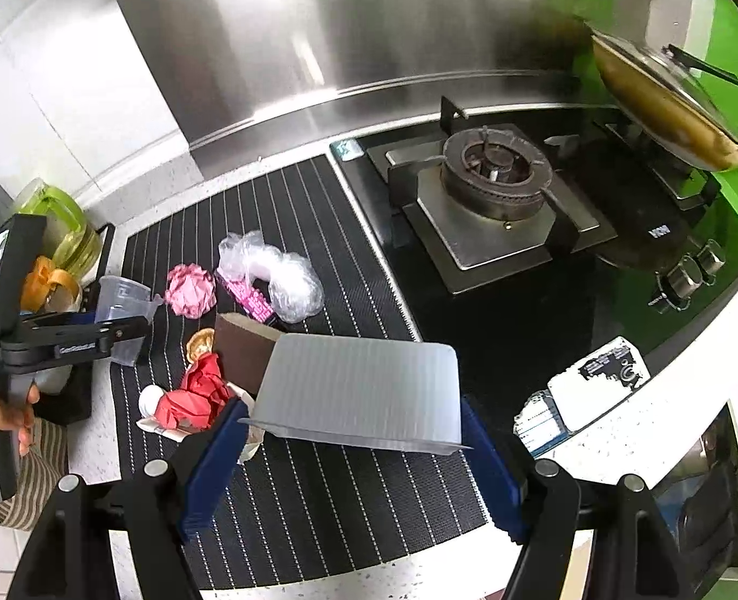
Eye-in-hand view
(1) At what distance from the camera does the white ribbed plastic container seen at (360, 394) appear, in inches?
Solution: 4.1 inches
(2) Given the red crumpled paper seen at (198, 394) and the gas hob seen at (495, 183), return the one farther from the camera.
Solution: the gas hob
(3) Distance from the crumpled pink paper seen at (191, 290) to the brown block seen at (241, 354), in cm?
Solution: 8.9 centimetres
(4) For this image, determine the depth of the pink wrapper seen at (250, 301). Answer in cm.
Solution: 26.4 centimetres
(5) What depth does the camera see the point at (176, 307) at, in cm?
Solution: 26.6 centimetres
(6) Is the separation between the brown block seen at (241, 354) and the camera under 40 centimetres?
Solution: yes
